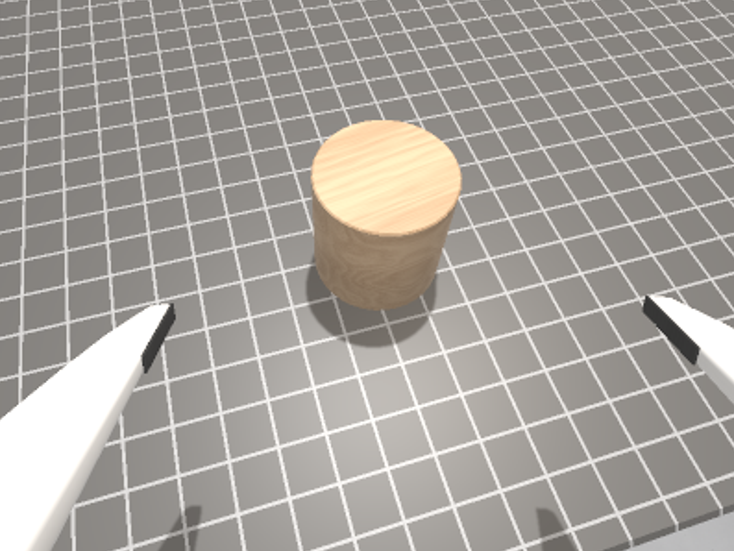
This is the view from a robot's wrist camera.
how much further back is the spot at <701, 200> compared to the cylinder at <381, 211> The spot at <701, 200> sits deeper in the scene than the cylinder at <381, 211>, by 0.078 m.
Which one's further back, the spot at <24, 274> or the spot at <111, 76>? Of the two, the spot at <24, 274> and the spot at <111, 76>, the farther is the spot at <111, 76>.
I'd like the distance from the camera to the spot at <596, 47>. The spot at <596, 47> appears at a camera distance of 0.312 m.
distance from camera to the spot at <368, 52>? Looking through the camera, the spot at <368, 52> is about 0.300 m away.
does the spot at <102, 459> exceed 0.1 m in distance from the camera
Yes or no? yes
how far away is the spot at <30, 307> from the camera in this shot The spot at <30, 307> has a depth from the camera of 0.215 m.
